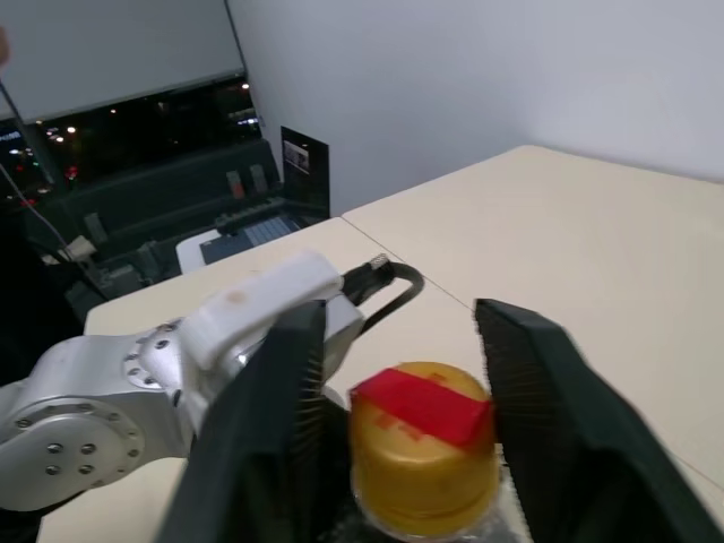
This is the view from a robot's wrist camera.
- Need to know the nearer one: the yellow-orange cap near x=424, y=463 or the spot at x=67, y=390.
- the yellow-orange cap near x=424, y=463
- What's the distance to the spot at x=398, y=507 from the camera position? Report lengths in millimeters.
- about 81 mm
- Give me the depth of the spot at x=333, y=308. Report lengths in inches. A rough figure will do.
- about 5 in
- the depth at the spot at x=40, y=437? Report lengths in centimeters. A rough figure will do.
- about 18 cm
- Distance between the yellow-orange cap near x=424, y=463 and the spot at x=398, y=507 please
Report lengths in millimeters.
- about 11 mm
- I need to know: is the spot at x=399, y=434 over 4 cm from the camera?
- yes
